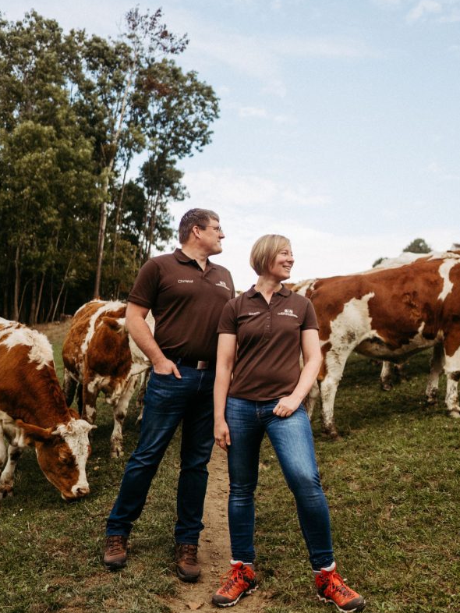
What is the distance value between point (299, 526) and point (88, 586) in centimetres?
212

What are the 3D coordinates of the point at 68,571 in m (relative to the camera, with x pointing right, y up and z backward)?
(-1.34, -2.19, -4.66)

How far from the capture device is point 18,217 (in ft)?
95.6

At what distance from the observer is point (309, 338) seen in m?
4.11

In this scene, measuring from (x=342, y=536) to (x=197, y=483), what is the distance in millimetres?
1509

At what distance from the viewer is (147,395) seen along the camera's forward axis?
455 cm

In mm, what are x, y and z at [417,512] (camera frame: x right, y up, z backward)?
(1770, -1947, -5310)

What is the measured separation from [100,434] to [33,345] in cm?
326

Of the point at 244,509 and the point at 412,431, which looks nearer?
the point at 244,509

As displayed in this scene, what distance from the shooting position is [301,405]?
13.1ft

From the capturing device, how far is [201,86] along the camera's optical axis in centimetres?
3980

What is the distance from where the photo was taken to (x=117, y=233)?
38692mm

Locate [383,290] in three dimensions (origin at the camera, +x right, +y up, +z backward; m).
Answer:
(2.43, 0.25, -8.89)

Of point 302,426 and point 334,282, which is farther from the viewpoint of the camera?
point 334,282

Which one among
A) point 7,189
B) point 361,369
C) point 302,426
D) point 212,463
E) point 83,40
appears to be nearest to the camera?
point 302,426

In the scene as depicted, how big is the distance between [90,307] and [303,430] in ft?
24.8

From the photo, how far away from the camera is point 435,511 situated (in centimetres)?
527

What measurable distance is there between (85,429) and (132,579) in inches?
89.4

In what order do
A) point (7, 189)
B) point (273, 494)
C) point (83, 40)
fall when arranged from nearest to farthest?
point (273, 494)
point (7, 189)
point (83, 40)

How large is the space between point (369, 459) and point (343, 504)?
1199 millimetres

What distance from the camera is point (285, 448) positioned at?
12.5ft

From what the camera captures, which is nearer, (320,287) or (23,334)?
(23,334)

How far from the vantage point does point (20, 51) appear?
108 feet
